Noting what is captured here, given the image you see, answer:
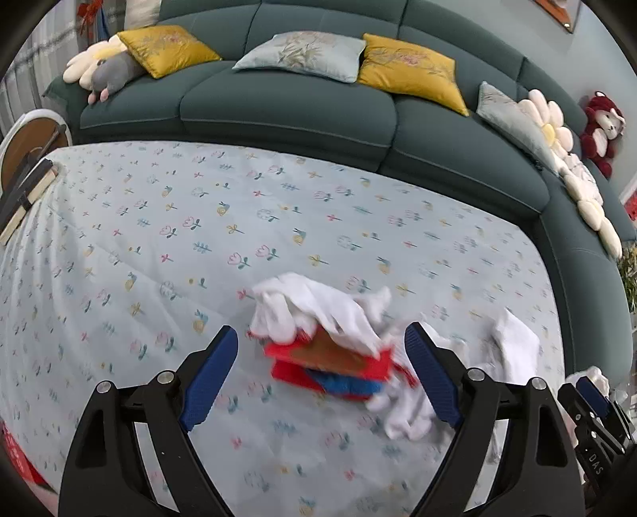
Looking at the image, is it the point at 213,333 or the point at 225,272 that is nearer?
the point at 213,333

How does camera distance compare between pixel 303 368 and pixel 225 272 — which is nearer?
pixel 303 368

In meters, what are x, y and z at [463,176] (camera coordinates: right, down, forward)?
(0.461, -0.262, 0.656)

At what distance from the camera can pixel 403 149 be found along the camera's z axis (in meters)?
0.644

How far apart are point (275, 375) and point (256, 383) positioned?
0.018 meters

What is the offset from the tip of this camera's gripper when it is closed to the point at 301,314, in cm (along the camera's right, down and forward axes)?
(-1.3, 0.7, 5.0)

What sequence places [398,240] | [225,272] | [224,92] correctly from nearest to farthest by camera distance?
[225,272], [398,240], [224,92]

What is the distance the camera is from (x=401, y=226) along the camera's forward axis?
297 millimetres

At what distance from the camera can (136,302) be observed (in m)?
0.193

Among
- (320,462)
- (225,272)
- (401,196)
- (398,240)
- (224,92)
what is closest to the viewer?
(320,462)

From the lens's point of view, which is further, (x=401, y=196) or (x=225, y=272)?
(x=401, y=196)

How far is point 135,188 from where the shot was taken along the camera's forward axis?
0.886 feet

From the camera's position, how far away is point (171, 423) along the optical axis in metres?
0.049

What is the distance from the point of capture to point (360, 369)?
0.504ft

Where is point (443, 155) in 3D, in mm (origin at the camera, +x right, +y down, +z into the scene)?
(374, -313, 627)

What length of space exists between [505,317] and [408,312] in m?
0.136

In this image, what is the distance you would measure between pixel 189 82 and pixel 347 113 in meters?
0.591

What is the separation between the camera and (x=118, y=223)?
0.236 meters

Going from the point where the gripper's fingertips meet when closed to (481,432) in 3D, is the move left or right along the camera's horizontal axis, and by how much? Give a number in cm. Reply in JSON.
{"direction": "right", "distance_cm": 4.5}

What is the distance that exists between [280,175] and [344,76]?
58.9 centimetres

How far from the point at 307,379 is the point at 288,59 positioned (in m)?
0.876

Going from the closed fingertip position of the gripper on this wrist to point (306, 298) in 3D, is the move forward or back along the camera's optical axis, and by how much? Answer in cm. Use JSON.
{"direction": "forward", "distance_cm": 5.6}

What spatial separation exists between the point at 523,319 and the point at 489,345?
0.299ft

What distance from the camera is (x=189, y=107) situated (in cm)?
60.4

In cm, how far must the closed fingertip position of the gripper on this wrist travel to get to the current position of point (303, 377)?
8.6

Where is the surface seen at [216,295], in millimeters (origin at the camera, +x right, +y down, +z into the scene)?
(-97, 34, 215)

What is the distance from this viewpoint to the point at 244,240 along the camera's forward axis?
0.827ft
